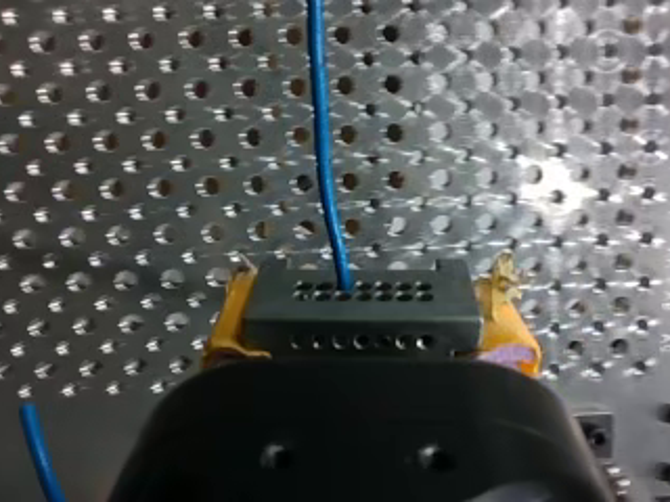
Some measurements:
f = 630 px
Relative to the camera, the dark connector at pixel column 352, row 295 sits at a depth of 12 cm.
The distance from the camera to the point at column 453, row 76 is 26 cm.
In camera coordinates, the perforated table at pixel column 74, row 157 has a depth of 27 cm.
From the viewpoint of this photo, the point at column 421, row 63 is 26 cm away.
